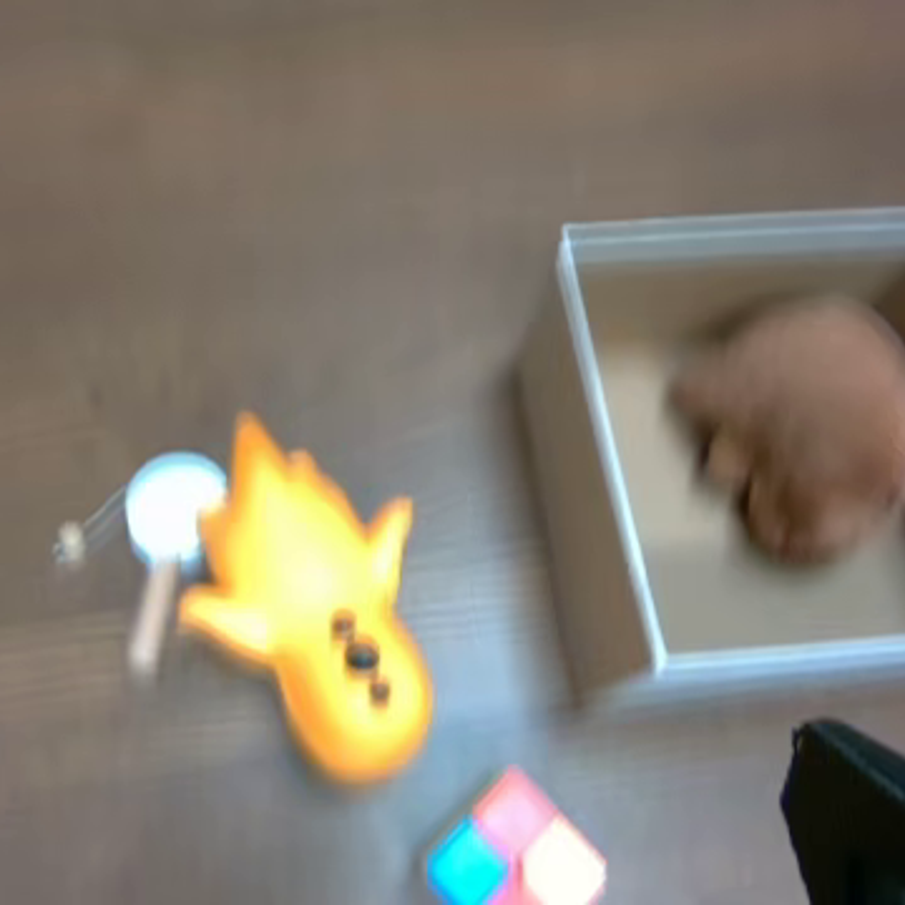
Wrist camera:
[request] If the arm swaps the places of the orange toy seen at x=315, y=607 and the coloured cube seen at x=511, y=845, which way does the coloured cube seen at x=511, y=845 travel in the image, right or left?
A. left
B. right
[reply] A
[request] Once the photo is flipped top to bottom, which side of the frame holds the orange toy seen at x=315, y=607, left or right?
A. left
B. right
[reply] A
